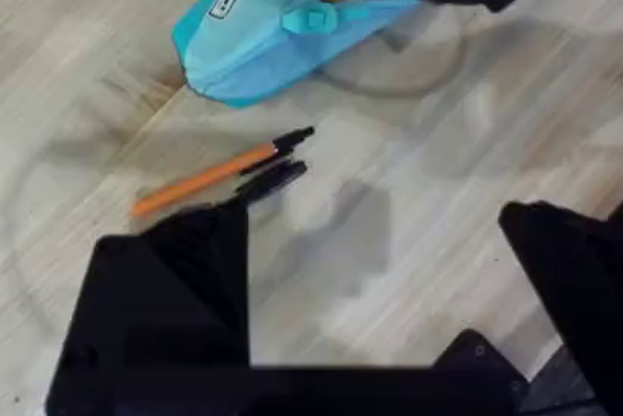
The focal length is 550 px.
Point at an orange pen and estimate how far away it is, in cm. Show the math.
Location: (259, 157)
Edge pixels: (133, 212), (313, 133)
Span in the image = sqrt((313 - 133)^2 + (212 - 133)^2) = 197 px
Real span: about 14.5 cm
Depth = focal length * real span / span in the image = 550 * 14.5 / 197 = 40.5 cm
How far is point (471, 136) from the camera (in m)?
0.440
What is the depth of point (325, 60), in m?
0.403
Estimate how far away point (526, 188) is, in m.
0.445
